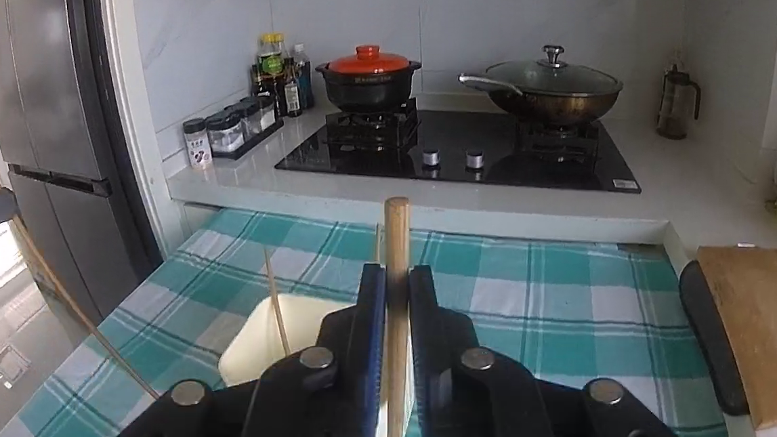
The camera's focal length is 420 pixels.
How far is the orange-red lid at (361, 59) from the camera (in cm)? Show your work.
Real size ≈ 17.2 cm
Edges: (335, 59), (408, 59)
Apparent size = 408 - 335 = 73 px
Distance from the camera = focal length × real size / apparent size = 420 × 17.2 / 73 = 99.0 cm
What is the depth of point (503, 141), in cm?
94.5
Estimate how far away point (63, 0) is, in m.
0.675
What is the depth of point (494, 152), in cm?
89.3
